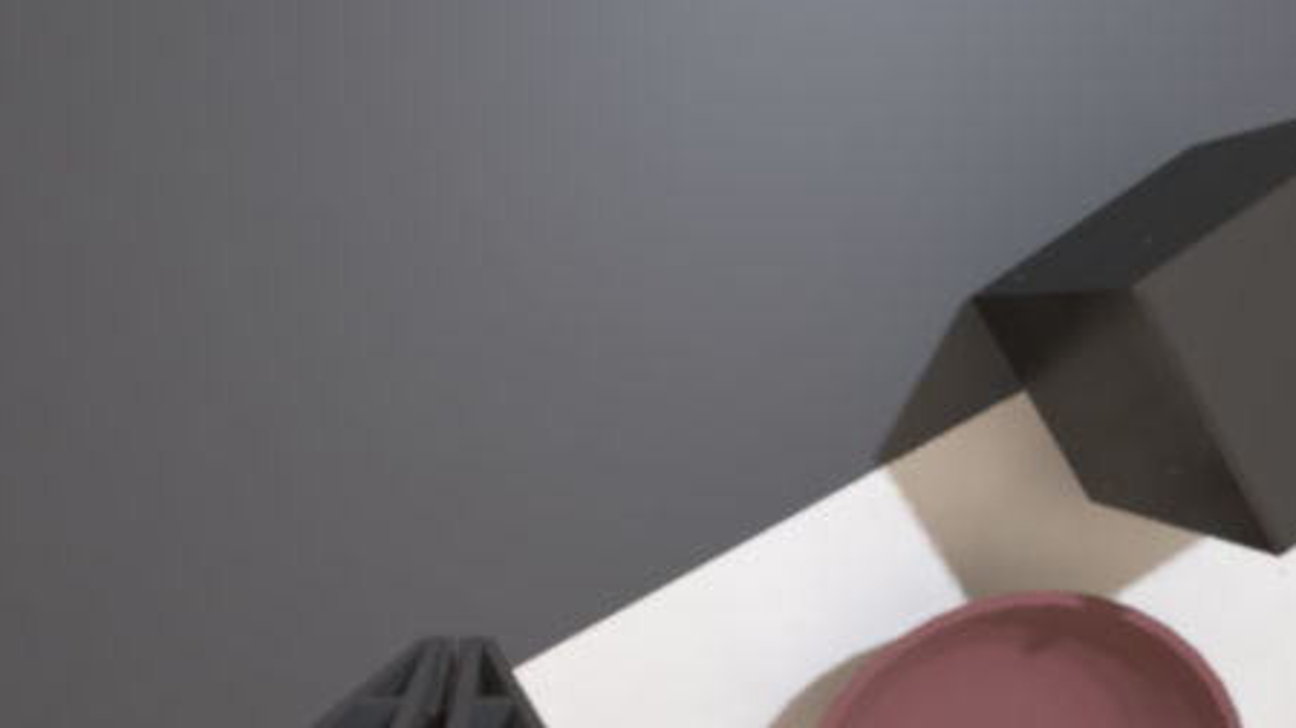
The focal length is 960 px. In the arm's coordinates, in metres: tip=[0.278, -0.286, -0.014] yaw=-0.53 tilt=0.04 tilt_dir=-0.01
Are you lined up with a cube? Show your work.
Cube: pixel (1251, 325)
Spot straight below the gripper: (471, 542)
Error right in the picture ≈ 0.127 m
Error up in the picture ≈ 0.048 m
Picture right, in the arm's axes = (cos(yaw), sin(yaw)) = (cos(-0.53), sin(-0.53)) = (0.863, -0.506)
Picture up, in the arm's axes = (-sin(yaw), cos(yaw)) = (0.506, 0.863)
Move = error right × picture right + error up × picture up = 0.127 × (0.863, -0.506) + 0.048 × (0.506, 0.863) = (0.134, -0.023) m
Goal = tip + move = (0.278, -0.286) + (0.134, -0.023) = (0.412, -0.309) m
Distance to move = √(0.134² + (-0.023)²) = 0.136 m
Lined up (within 0.02 m)? 0.136 ≥ 0.02, so no
